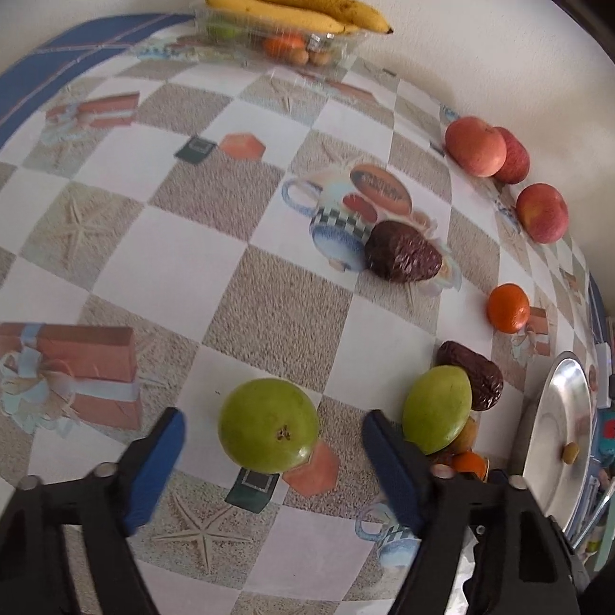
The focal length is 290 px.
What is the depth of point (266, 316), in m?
0.15
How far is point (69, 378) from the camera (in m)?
0.12
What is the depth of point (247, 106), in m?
0.18
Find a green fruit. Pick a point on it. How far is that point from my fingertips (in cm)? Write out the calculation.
Where the fingertips would meet: pixel (269, 408), depth ≈ 13.1 cm
Green fruit: pixel (267, 421), depth ≈ 9.0 cm
Forward = object depth - fingertip depth = 9.0 - 13.1 = -4.1 cm
Right of the fingertips ≈ -0.1 cm
Down from the fingertips ≈ -0.6 cm
Distance = sqrt(forward^2 + right^2 + down^2) = sqrt((-4.1)^2 + (-0.1)^2 + (-0.6)^2) = 4.1 cm
